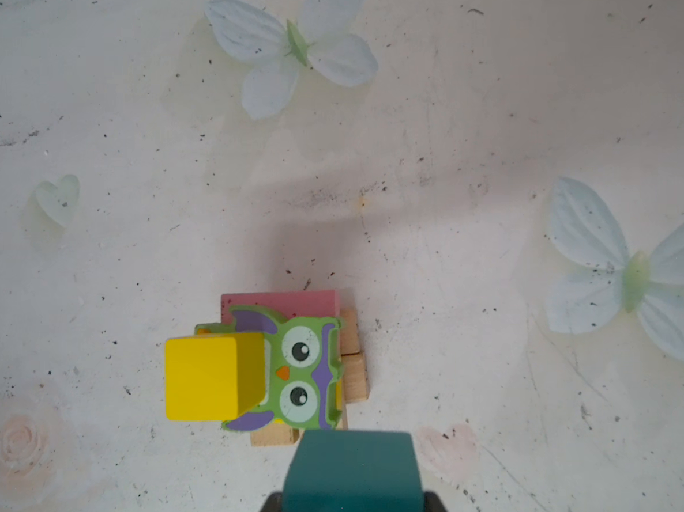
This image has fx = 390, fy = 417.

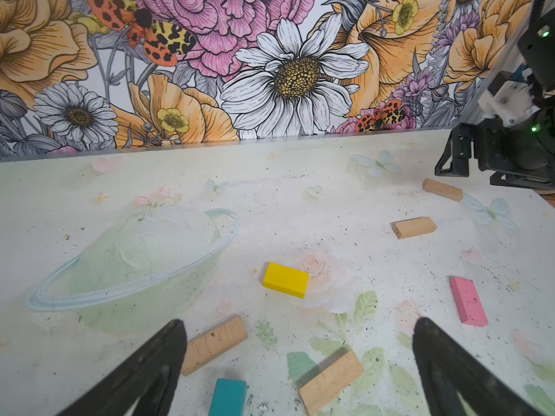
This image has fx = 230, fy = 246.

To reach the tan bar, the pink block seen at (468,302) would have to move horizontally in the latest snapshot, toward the left.
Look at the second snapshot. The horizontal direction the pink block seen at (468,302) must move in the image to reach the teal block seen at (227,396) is left.
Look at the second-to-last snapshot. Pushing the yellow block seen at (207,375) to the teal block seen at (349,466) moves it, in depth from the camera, closer
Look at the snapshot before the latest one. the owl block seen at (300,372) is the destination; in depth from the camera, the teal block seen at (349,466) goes farther
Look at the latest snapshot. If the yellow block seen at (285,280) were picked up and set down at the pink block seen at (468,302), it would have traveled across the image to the right.
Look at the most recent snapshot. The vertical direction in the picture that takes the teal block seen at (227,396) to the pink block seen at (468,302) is up.
